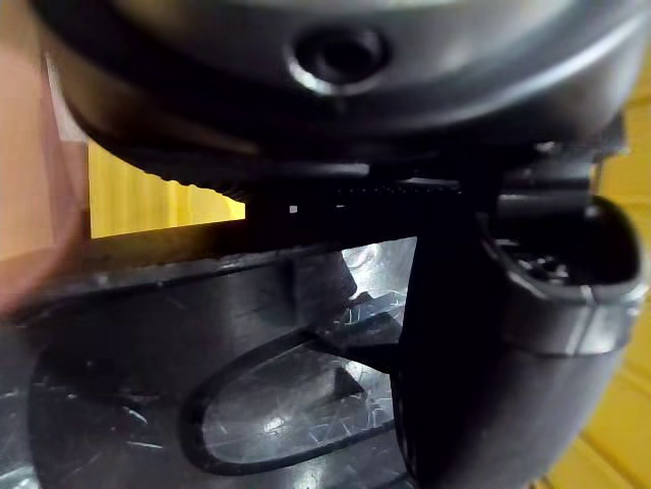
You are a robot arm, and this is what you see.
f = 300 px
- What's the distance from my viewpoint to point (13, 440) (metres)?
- 0.096 m
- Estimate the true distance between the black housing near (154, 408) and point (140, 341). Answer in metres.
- 0.030 m
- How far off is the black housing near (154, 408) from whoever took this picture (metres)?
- 0.115 m
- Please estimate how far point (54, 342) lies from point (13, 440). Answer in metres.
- 0.038 m
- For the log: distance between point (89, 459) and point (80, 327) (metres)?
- 0.056 m
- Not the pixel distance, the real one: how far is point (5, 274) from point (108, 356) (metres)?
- 0.042 m
